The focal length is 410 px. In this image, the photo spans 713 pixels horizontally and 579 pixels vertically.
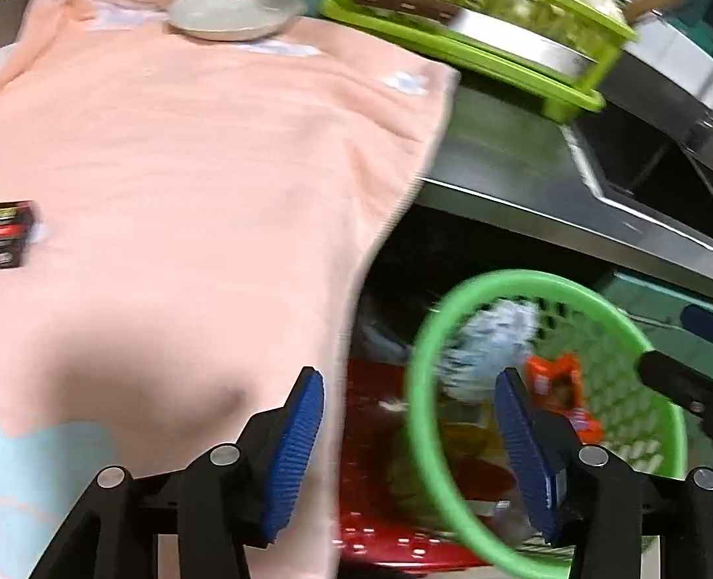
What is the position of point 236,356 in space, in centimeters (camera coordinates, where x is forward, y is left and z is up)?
(20.5, 6.4, -3.5)

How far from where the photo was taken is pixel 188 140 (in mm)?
289

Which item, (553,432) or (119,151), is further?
(119,151)

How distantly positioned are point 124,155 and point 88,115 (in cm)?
8.7

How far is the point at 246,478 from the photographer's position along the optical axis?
0.08 m

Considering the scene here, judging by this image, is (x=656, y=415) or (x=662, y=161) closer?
(x=656, y=415)

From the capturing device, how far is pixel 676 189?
651 mm

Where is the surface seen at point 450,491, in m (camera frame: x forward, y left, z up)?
(0.217, -0.053, -0.122)

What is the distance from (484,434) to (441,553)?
0.710 feet

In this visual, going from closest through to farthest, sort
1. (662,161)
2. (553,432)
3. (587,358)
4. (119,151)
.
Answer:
(553,432), (119,151), (587,358), (662,161)

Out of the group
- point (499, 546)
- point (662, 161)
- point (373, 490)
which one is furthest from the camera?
point (662, 161)

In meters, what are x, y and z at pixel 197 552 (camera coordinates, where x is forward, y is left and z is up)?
(0.053, 0.028, -0.043)

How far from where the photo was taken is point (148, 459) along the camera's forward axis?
0.16 metres

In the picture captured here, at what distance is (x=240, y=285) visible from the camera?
22.9cm

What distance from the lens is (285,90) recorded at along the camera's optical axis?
34.9 cm

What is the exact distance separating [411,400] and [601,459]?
18.7 centimetres

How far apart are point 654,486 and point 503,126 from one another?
0.46 meters

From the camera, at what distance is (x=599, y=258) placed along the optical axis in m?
0.41

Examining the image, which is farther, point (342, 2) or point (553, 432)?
point (342, 2)

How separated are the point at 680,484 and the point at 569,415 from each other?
0.31 m

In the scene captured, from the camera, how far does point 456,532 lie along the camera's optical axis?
204 mm

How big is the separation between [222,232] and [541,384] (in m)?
0.32

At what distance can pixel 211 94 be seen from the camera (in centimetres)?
32.9
